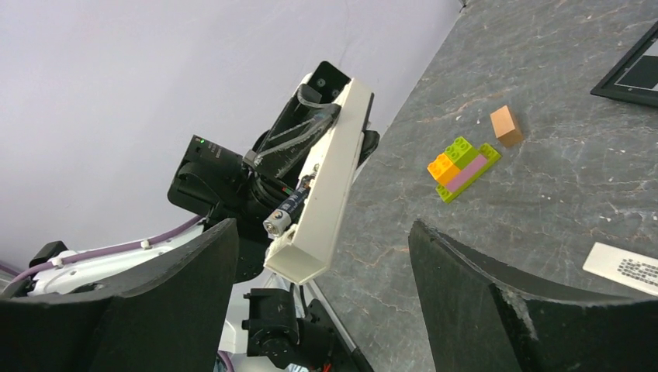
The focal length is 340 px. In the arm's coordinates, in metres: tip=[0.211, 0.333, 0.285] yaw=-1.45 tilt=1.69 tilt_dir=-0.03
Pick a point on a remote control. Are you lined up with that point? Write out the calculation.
Remote control: at (627, 268)
Spot straight below the gripper: (328, 227)
Offset right in the image ≈ 0.073 m
Offset up in the image ≈ 0.065 m (measured parallel to the ground, though from here the point appears below the landing spot)
Image right, in the arm's axes = (cos(yaw), sin(yaw)) = (cos(-1.45), sin(-1.45)) = (0.121, -0.993)
Image up, in the arm's axes = (-sin(yaw), cos(yaw)) = (0.993, 0.121)
Move = offset right × image right + offset up × image up = 0.073 × (0.121, -0.993) + 0.065 × (0.993, 0.121) = (0.073, -0.065) m
Target = tip + move = (0.211, 0.333) + (0.073, -0.065) = (0.284, 0.268) m
Distance to move = √(0.073² + (-0.065)²) = 0.098 m
Lined up (within 0.02 m)? 0.098 ≥ 0.02, so no
